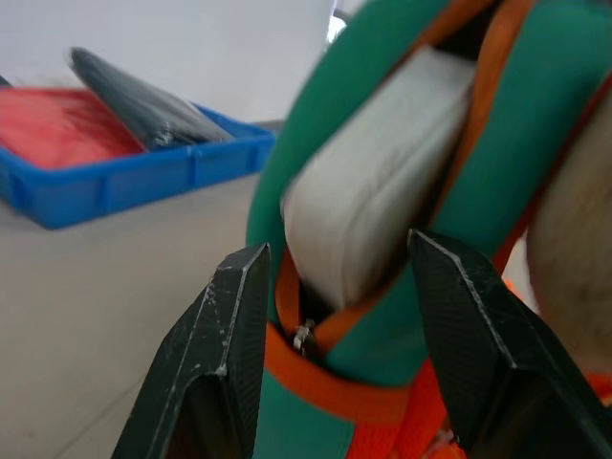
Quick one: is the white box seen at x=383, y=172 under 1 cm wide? no
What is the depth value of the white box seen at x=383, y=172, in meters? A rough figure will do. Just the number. 0.09
